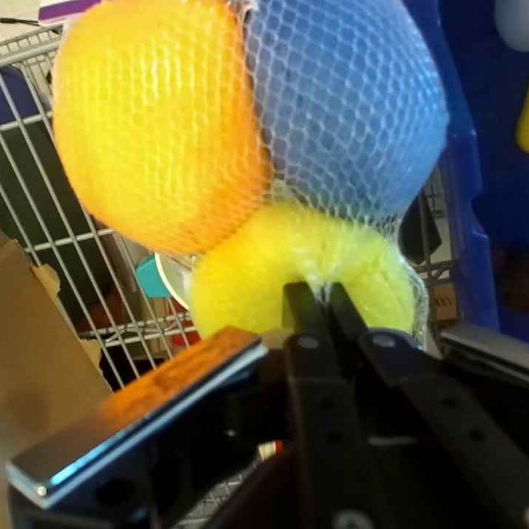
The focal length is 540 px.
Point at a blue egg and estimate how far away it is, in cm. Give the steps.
Position in the image: (351, 107)
Edge pixels: (257, 111), (447, 111)
Span in pixels = 447 − 257 = 190 px
Physical span ≈ 5.5 cm
Depth = focal length × physical span / span in pixels = 540 × 5.5 / 190 = 15.6 cm
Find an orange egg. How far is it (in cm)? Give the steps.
Position in the image: (158, 137)
Edge pixels: (57, 146), (253, 104)
Span in pixels = √((253 − 57)² + (146 − 104)²) = 200 px
Physical span ≈ 6.1 cm
Depth = focal length × physical span / span in pixels = 540 × 6.1 / 200 = 16.5 cm
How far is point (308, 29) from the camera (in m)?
0.15
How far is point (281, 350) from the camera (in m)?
0.13
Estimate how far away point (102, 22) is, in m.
0.16
